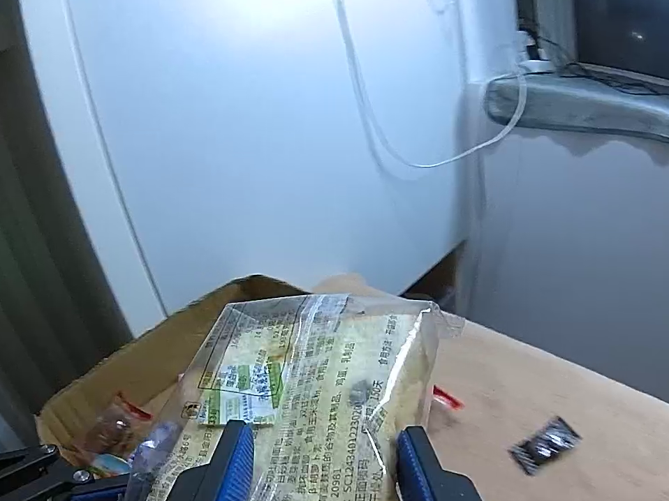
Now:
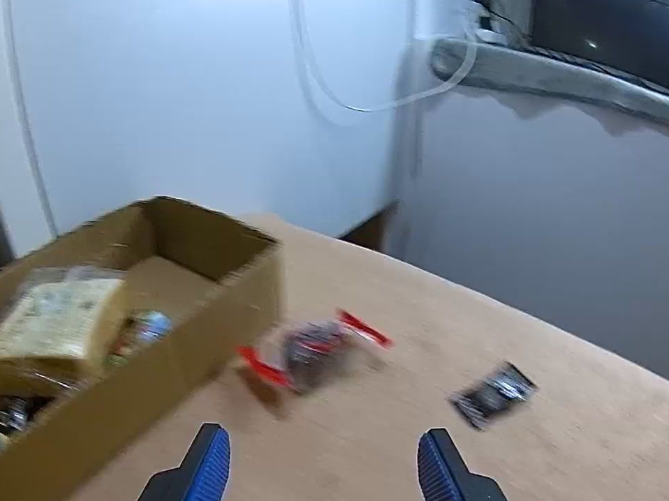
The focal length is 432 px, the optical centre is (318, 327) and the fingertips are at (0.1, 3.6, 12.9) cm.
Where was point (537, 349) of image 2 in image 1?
[582, 398]
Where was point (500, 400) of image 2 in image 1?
[549, 449]
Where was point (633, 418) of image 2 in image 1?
[664, 457]
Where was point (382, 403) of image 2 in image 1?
[451, 454]
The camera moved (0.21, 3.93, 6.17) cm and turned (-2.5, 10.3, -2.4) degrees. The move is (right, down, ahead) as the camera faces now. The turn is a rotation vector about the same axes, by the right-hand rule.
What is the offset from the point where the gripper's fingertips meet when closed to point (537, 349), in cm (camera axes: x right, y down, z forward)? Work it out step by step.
In image 1: (582, 398)
Lens distortion: too large to triangulate
Estimated depth ≈ 28.9 cm
Right of the camera ≈ 16.1 cm
Down from the camera ≈ 1.6 cm
Offset = (right, down, depth) - fingertips = (16.1, 1.6, 28.9) - (0.1, 3.6, 12.9) = (16.0, -2.0, 16.0) cm
If I closed now, would that point be between the fingertips? no
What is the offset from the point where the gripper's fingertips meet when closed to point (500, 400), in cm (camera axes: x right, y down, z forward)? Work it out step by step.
In image 1: (549, 449)
Lens distortion: too large to triangulate
Estimated depth ≈ 24.9 cm
Right of the camera ≈ 11.3 cm
Down from the camera ≈ 4.5 cm
Offset = (right, down, depth) - fingertips = (11.3, 4.5, 24.9) - (0.1, 3.6, 12.9) = (11.2, 0.9, 12.0) cm
If I closed now, would that point be between the fingertips? no
